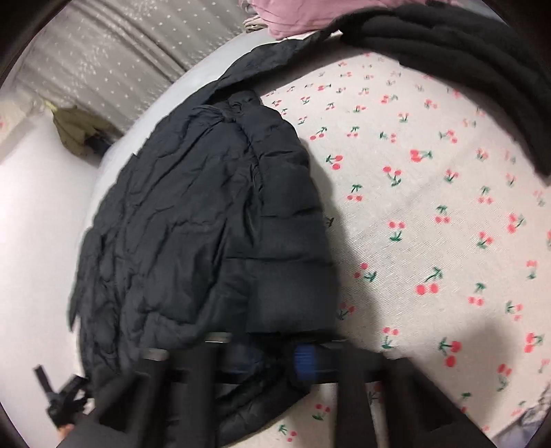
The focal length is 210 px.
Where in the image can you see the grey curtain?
(114,58)

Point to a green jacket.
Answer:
[74,132]

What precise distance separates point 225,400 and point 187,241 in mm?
116

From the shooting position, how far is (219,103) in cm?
26.2

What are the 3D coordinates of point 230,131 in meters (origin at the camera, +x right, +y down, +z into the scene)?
(-0.051, -0.122, 0.208)

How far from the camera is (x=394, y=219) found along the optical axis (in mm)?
113

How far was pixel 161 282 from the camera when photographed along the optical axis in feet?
0.471

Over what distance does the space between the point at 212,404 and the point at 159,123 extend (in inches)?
22.96

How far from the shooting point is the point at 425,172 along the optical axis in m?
0.111

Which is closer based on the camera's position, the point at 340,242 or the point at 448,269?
the point at 448,269

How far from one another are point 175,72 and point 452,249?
2777 millimetres

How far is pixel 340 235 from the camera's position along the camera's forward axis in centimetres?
12.6

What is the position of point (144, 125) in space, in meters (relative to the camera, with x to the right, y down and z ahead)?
(-0.608, -0.529, 0.723)

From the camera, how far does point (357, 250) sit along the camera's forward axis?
117 mm

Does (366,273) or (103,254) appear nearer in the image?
(366,273)

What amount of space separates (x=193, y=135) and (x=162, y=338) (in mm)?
251

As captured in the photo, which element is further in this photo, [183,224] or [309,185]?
[183,224]

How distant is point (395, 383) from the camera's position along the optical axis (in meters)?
0.052

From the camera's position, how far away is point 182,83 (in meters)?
0.780
